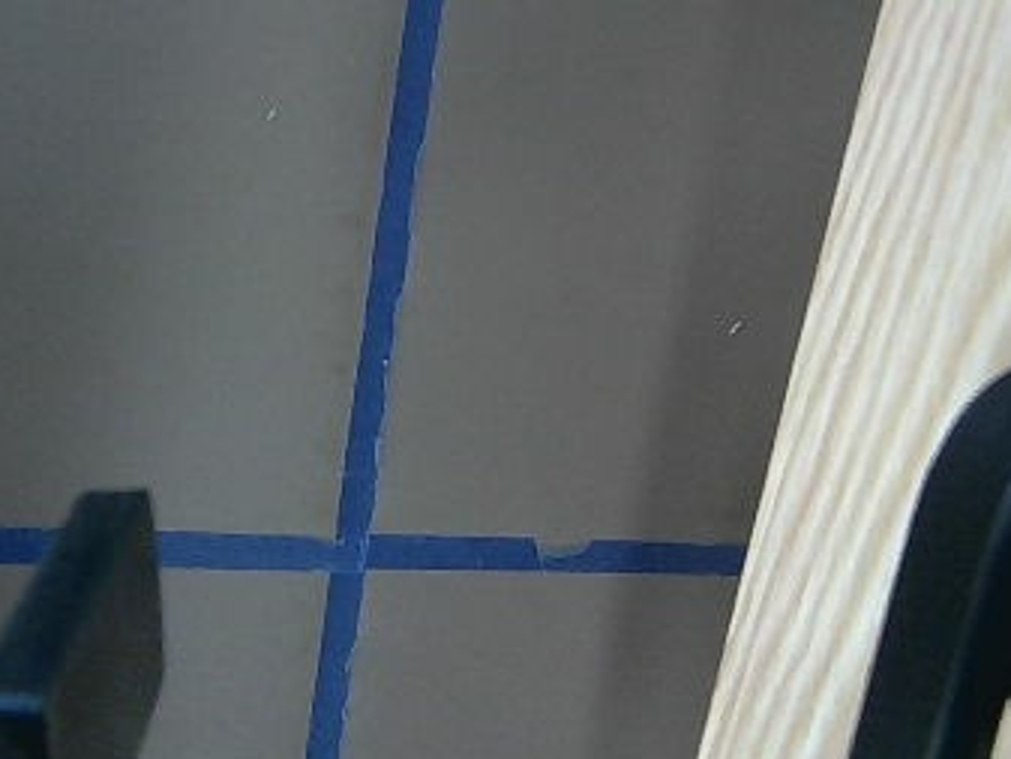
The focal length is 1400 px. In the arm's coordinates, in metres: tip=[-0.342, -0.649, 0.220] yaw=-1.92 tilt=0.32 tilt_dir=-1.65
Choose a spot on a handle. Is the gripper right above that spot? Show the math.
Handle: at (991, 610)
Spot straight below the gripper: (281, 243)
Offset right in the picture ≈ 0.027 m
Offset up in the picture ≈ 0.002 m
Picture right, in the arm's axes = (cos(yaw), sin(yaw)) = (cos(-1.92), sin(-1.92)) = (-0.342, -0.940)
Picture up, in the arm's axes = (-sin(yaw), cos(yaw)) = (0.940, -0.342)
Move = offset right × picture right + offset up × picture up = 0.027 × (-0.342, -0.940) + 0.002 × (0.940, -0.342) = (-0.007, -0.026) m
Goal = tip + move = (-0.342, -0.649) + (-0.007, -0.026) = (-0.349, -0.675) m
Distance to move = √((-0.007)² + (-0.026)²) = 0.027 m
Lined up (within 0.02 m)? 0.027 ≥ 0.02, so no
